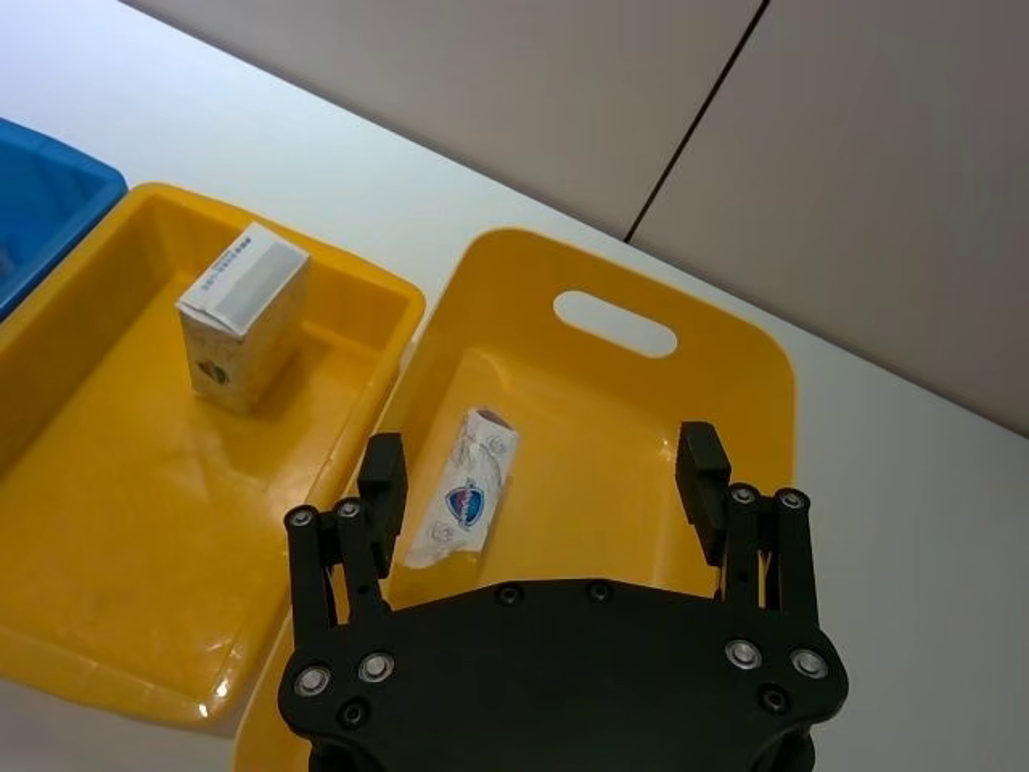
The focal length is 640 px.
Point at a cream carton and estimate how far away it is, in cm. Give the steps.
Pixel: (243, 314)
Edge pixels: (186, 290), (281, 331)
Size in pixels = √((281 - 186)² + (331 - 290)²) = 103 px
Physical size ≈ 5.1 cm
Distance = focal length · physical size / size in pixels = 640 · 5.1 / 103 = 31.7 cm
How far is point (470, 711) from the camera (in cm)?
9.8
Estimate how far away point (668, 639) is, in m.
0.109
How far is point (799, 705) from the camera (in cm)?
9.9
